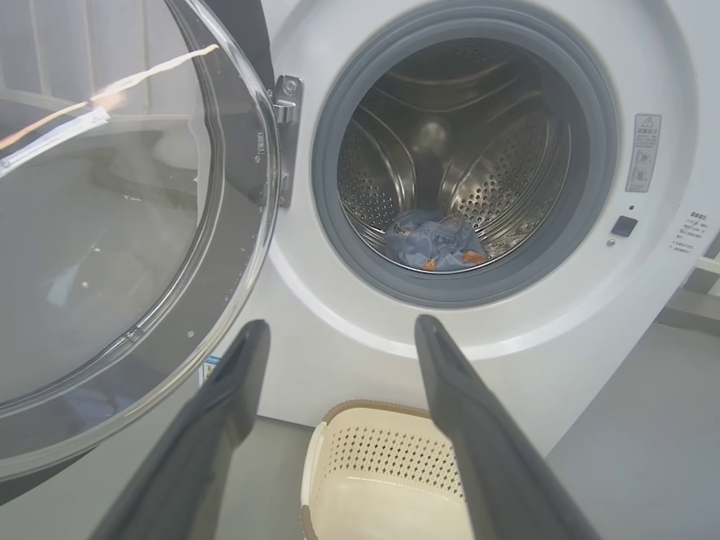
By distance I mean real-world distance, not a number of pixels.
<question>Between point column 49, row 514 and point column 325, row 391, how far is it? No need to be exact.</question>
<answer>0.37 m</answer>
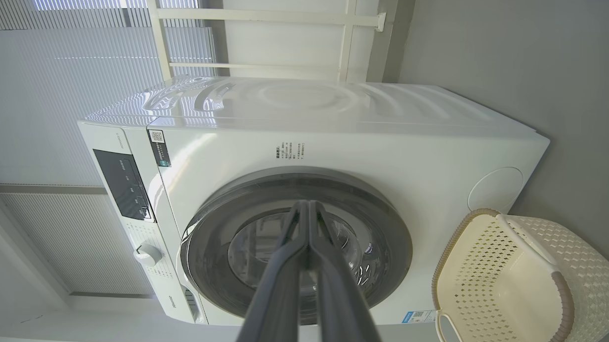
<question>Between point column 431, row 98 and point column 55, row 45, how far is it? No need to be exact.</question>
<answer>1.30 m</answer>
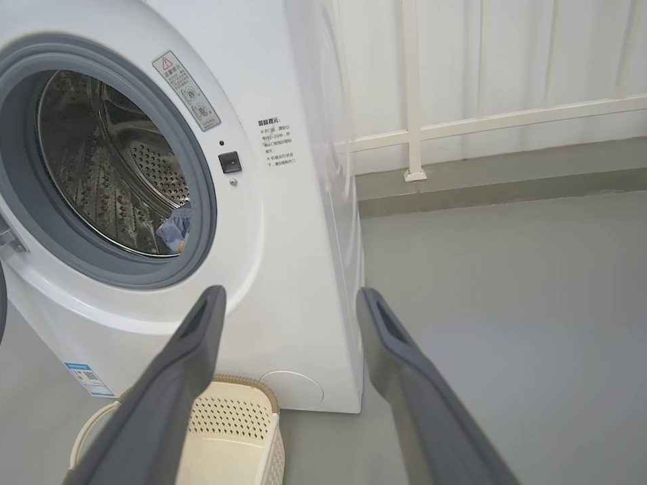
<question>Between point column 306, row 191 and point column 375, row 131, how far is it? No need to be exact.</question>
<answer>0.80 m</answer>
